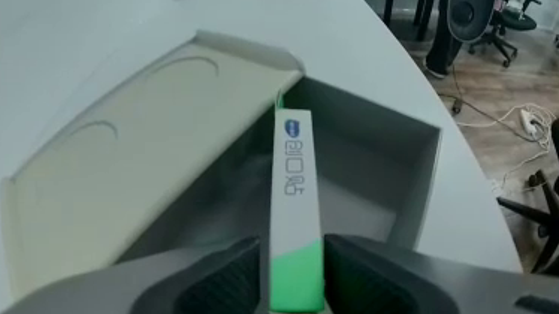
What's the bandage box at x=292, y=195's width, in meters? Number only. 0.022
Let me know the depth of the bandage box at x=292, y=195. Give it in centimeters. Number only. 10.5
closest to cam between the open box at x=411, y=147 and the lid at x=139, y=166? lid
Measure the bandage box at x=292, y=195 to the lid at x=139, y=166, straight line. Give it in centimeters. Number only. 8.4
